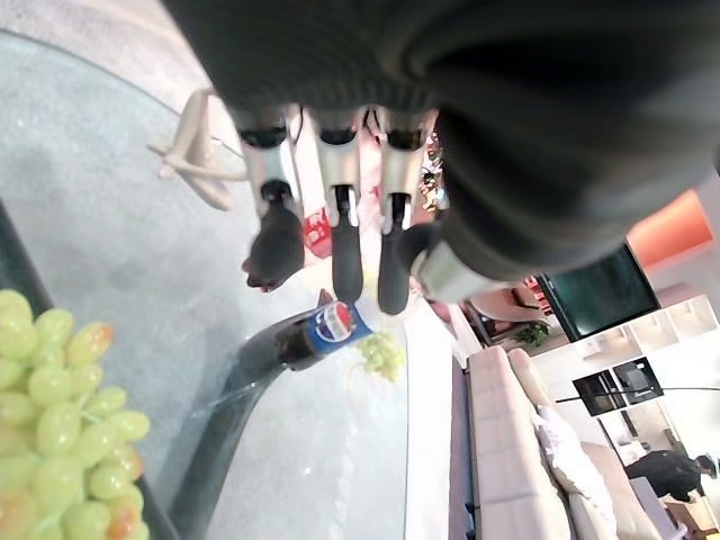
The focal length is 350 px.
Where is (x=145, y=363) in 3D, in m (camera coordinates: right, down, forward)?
(-0.199, 0.065, 0.318)

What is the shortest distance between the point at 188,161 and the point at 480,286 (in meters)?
0.469

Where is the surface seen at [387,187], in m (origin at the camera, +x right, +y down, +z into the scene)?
(0.008, -0.039, 0.133)

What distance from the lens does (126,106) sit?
0.417 metres

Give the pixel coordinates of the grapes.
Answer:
[50,417]

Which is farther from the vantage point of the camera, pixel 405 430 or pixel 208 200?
pixel 405 430

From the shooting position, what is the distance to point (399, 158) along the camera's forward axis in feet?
0.397

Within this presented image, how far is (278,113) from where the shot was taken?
0.090 meters

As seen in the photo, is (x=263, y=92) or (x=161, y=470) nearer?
(x=263, y=92)

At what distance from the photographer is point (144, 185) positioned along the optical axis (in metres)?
0.396

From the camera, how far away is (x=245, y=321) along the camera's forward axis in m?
0.442

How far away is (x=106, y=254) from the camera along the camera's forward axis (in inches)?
12.95

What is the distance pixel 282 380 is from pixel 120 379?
0.629 feet

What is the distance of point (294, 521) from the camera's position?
38.8cm

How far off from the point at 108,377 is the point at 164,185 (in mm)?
237

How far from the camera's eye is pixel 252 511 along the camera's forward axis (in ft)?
1.145

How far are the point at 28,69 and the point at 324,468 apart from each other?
1.766 feet

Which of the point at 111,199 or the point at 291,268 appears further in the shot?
the point at 111,199
